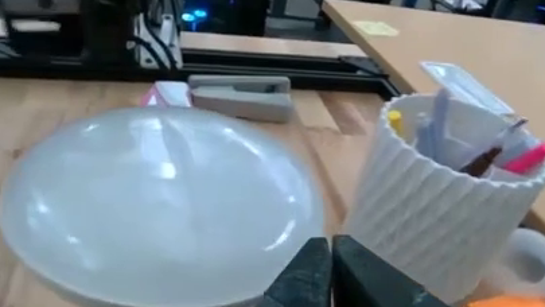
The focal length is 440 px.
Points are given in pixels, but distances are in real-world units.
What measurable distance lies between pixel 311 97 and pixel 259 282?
49.3 cm

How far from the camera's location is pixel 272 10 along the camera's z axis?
304.2cm

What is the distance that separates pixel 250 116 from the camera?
0.513m

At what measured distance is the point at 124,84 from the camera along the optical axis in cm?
54.0

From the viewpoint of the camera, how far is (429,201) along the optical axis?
0.270 meters

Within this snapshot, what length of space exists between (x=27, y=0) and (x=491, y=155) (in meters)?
0.263

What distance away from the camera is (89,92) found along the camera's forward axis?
20.17 inches

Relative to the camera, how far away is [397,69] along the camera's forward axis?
29.36 inches

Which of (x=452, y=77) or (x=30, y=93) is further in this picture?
(x=452, y=77)

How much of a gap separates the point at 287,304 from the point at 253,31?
2.564 m

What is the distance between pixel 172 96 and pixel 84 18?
0.246 metres

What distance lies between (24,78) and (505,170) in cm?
50.8

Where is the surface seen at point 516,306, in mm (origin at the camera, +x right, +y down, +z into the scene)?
(190, 119, 325)

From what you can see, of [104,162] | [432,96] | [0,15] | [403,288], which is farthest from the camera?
[432,96]

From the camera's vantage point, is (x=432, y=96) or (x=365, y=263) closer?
(x=365, y=263)

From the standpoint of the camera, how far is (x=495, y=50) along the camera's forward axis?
0.934 metres

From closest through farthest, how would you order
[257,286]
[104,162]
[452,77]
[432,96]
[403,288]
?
[403,288] < [257,286] < [104,162] < [432,96] < [452,77]

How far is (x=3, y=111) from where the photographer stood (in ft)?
1.489

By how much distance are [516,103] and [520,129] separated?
0.467 meters

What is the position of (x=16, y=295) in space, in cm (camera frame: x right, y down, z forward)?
(-16.7, 9.3, 28.0)

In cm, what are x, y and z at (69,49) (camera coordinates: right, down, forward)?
(-10.4, -5.3, 22.8)

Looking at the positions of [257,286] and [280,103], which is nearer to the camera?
[257,286]

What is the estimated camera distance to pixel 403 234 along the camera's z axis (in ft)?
0.957
